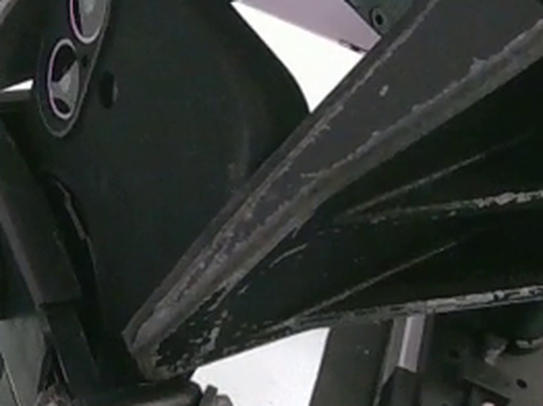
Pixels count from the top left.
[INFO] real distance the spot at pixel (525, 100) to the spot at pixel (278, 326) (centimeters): 5.1
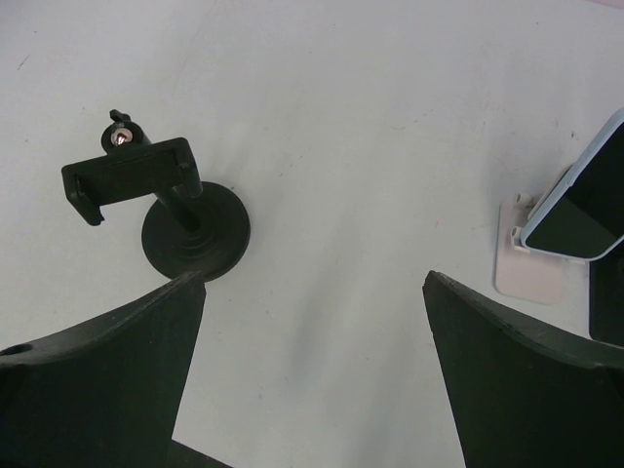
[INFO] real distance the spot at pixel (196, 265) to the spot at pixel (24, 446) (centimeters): 32.7
